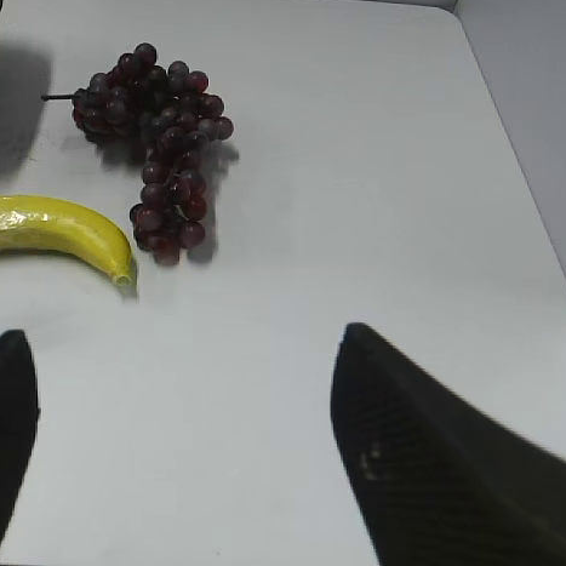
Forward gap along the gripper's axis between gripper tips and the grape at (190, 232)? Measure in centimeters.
26.4 centimeters
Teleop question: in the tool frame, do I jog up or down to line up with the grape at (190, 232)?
Down
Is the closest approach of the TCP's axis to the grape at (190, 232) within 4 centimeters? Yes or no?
No
